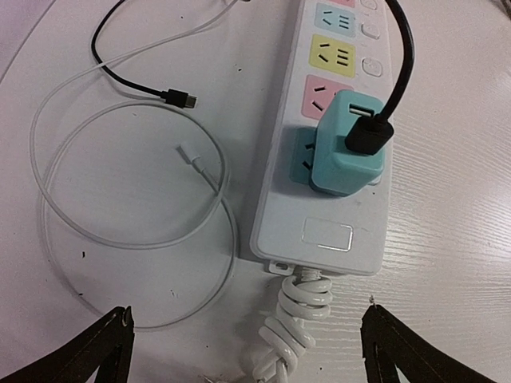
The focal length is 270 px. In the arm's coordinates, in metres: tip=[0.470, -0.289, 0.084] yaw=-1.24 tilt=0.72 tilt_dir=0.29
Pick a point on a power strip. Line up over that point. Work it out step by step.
Power strip: pixel (307, 227)
Spot straight below the gripper: (243, 300)
Error right in the picture ≈ 0.034 m
Error up in the picture ≈ 0.043 m
Picture right, in the arm's axes = (cos(yaw), sin(yaw)) = (cos(-1.24), sin(-1.24)) = (0.325, -0.946)
Picture up, in the arm's axes = (-sin(yaw), cos(yaw)) = (0.946, 0.325)
Move = error right · picture right + error up · picture up = 0.034 · (0.325, -0.946) + 0.043 · (0.946, 0.325) = (0.052, -0.018) m
Goal = tip + move = (0.470, -0.289) + (0.052, -0.018) = (0.522, -0.307) m
Distance to move = √(0.052² + (-0.018)²) = 0.055 m
Lined up already (within 0.02 m)? 0.055 ≥ 0.02, so no
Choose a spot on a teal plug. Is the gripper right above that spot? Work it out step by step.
Teal plug: pixel (341, 171)
Spot straight below the gripper: (243, 300)
Error right in the picture ≈ 0.040 m
Error up in the picture ≈ 0.061 m
Picture right, in the arm's axes = (cos(yaw), sin(yaw)) = (cos(-1.24), sin(-1.24)) = (0.325, -0.946)
Picture up, in the arm's axes = (-sin(yaw), cos(yaw)) = (0.946, 0.325)
Move = error right · picture right + error up · picture up = 0.040 · (0.325, -0.946) + 0.061 · (0.946, 0.325) = (0.071, -0.018) m
Goal = tip + move = (0.470, -0.289) + (0.071, -0.018) = (0.541, -0.307) m
Distance to move = √(0.071² + (-0.018)²) = 0.073 m
Lined up (within 0.02 m)? 0.073 ≥ 0.02, so no
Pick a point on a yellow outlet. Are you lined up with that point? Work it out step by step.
Yellow outlet: pixel (332, 55)
Spot straight below the gripper: (243, 300)
Error right in the picture ≈ 0.063 m
Error up in the picture ≈ 0.164 m
Picture right, in the arm's axes = (cos(yaw), sin(yaw)) = (cos(-1.24), sin(-1.24)) = (0.325, -0.946)
Picture up, in the arm's axes = (-sin(yaw), cos(yaw)) = (0.946, 0.325)
Move = error right · picture right + error up · picture up = 0.063 · (0.325, -0.946) + 0.164 · (0.946, 0.325) = (0.176, -0.006) m
Goal = tip + move = (0.470, -0.289) + (0.176, -0.006) = (0.646, -0.295) m
Distance to move = √(0.176² + (-0.006)²) = 0.176 m
Lined up (within 0.02 m)? 0.176 ≥ 0.02, so no
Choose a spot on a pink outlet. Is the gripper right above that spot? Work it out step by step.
Pink outlet: pixel (322, 89)
Spot straight below the gripper: (243, 300)
Error right in the picture ≈ 0.050 m
Error up in the picture ≈ 0.131 m
Picture right, in the arm's axes = (cos(yaw), sin(yaw)) = (cos(-1.24), sin(-1.24)) = (0.325, -0.946)
Picture up, in the arm's axes = (-sin(yaw), cos(yaw)) = (0.946, 0.325)
Move = error right · picture right + error up · picture up = 0.050 · (0.325, -0.946) + 0.131 · (0.946, 0.325) = (0.140, -0.005) m
Goal = tip + move = (0.470, -0.289) + (0.140, -0.005) = (0.610, -0.294) m
Distance to move = √(0.140² + (-0.005)²) = 0.140 m
Lined up (within 0.02 m)? 0.140 ≥ 0.02, so no
